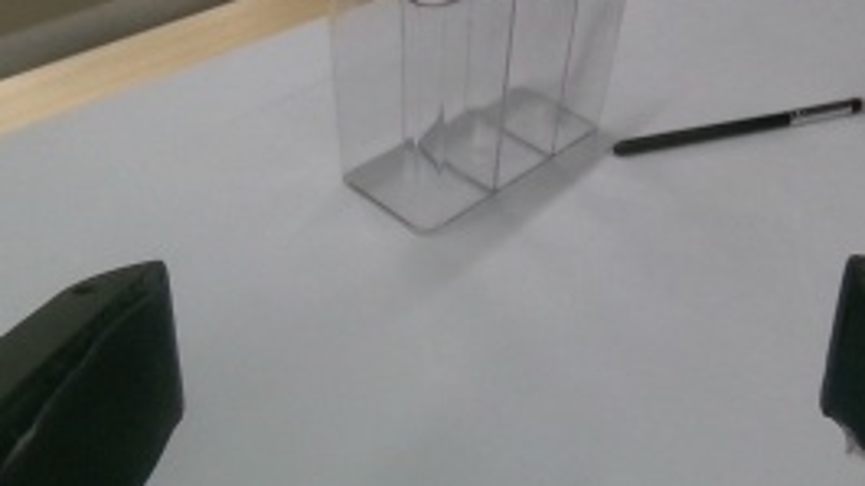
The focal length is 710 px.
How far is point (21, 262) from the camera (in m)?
0.279
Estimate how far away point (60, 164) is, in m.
0.328
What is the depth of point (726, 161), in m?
0.342
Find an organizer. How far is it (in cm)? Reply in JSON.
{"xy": [474, 1], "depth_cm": 24.2}
